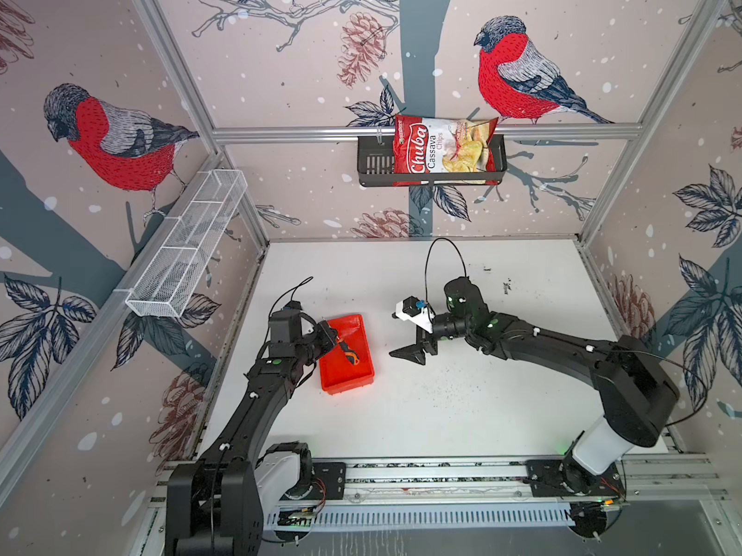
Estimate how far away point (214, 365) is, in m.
0.98
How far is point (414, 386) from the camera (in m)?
0.89
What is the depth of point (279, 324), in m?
0.65
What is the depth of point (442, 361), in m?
0.93
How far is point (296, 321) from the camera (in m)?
0.68
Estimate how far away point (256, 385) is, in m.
0.56
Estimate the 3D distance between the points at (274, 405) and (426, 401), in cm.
43.4
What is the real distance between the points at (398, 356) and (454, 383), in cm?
23.9
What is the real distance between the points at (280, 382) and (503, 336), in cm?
39.9
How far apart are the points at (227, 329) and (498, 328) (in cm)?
84.0
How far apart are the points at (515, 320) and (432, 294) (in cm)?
16.9
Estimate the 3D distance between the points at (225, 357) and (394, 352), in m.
0.58
